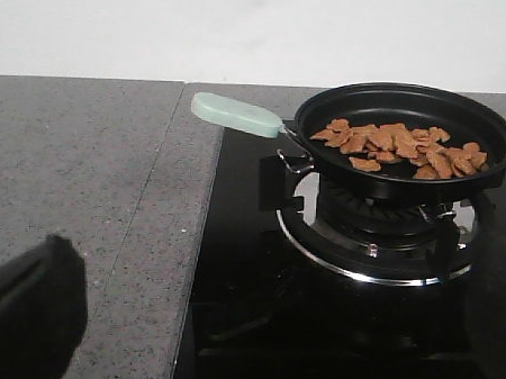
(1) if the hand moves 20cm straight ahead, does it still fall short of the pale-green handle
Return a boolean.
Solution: true
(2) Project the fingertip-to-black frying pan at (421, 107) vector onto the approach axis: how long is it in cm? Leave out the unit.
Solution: 37.5
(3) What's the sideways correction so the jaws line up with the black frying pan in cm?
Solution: 11.8 to the right
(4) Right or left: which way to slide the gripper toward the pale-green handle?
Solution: left
